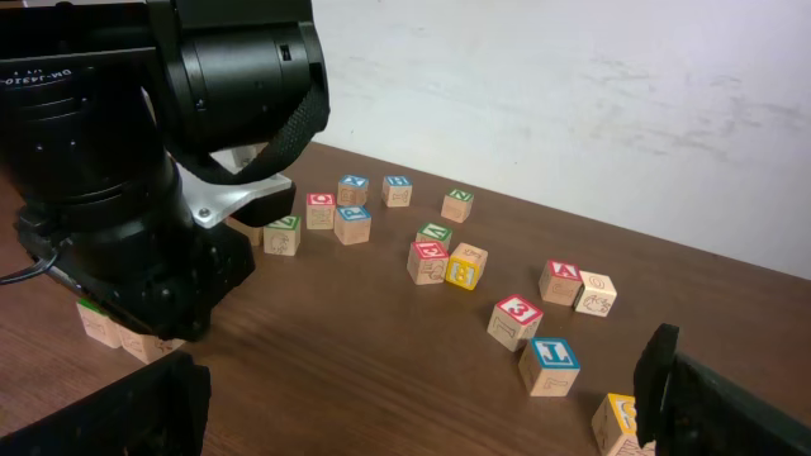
Input: Would you mind estimating how wide the yellow-faced cube near (469, 259) is?
Output: 3.1 centimetres
Input: Would you mind estimating how wide the blue-lettered cube near (352, 217) is?
Output: 3.8 centimetres
Input: What is the depth value of the blue-lettered cube near (352, 217)?
Output: 43.7 centimetres
Input: What depth does the camera see the yellow-faced cube near (469, 259) at?
Output: 40.0 centimetres
